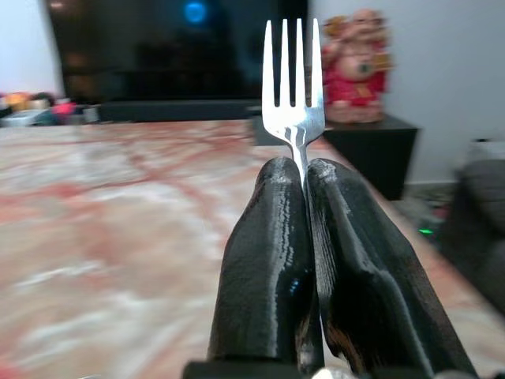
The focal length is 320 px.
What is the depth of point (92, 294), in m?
0.240
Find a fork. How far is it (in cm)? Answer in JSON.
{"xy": [298, 124], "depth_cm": 11.8}
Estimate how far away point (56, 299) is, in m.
0.235
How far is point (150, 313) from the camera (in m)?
0.223
